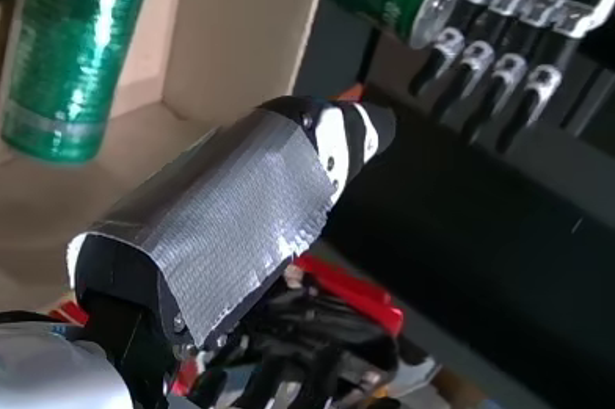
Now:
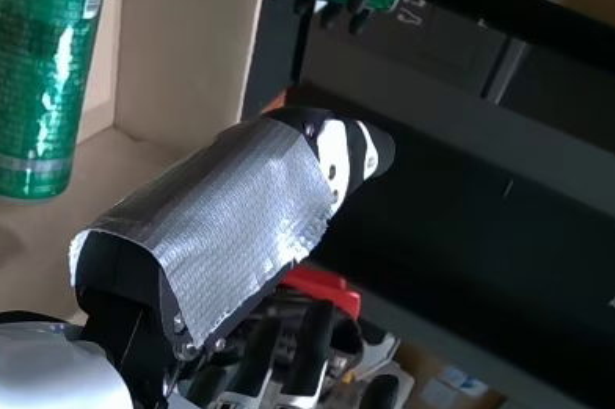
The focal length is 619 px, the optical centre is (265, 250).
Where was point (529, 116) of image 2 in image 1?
[609, 154]
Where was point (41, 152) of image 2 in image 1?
[73, 116]
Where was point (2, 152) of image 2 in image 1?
[31, 110]
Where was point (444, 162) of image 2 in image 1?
[512, 189]
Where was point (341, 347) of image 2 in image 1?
[374, 361]
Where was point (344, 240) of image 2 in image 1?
[397, 255]
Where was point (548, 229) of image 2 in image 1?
[612, 274]
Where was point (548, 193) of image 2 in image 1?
out of view
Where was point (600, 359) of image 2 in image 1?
out of view
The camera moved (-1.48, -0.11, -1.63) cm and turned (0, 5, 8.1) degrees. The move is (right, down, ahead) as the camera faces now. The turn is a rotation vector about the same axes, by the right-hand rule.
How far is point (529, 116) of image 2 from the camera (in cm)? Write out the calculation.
In image 1: (609, 154)
Lens distortion: small
Without the rotation = (609, 154) rotated by (0, -5, -8.1) degrees = (526, 116)
Shift in x = 526 - 529 = -3 px, too small to triangulate
Depth: about 225.2 cm
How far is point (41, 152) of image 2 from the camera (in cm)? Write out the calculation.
In image 1: (73, 116)
Lens distortion: small
Without the rotation = (73, 116) rotated by (0, -5, -8.1) degrees = (-6, 145)
Shift in x = -6 - 41 = -47 px
Pixels from centre = -6 - 265 = -271 px
Depth = (focal length * move right - pixels from centre * move ahead) / shift = (619 * (-1.48) - (-271) * (-1.63)) / (-47) = (-916.12 - 441.73) / (-47) = -1357.85 / (-47) = 28.9 cm
